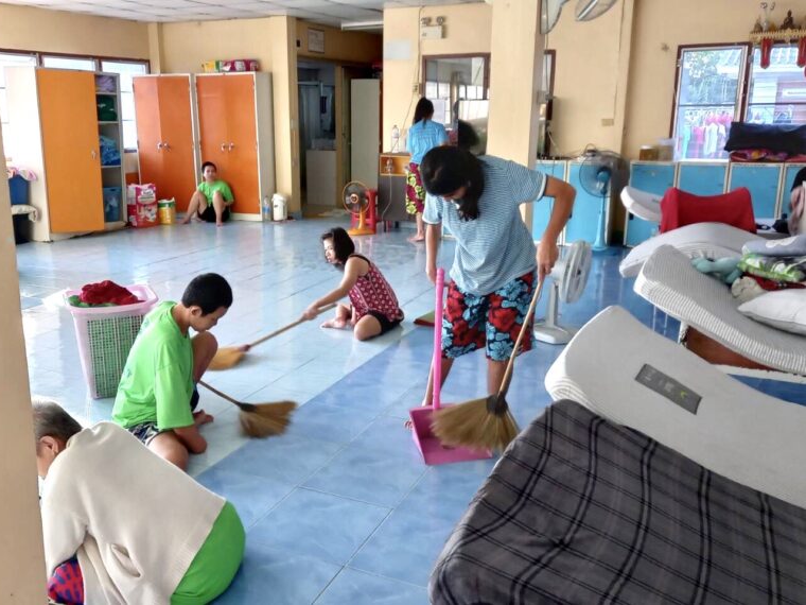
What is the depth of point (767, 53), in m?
7.238
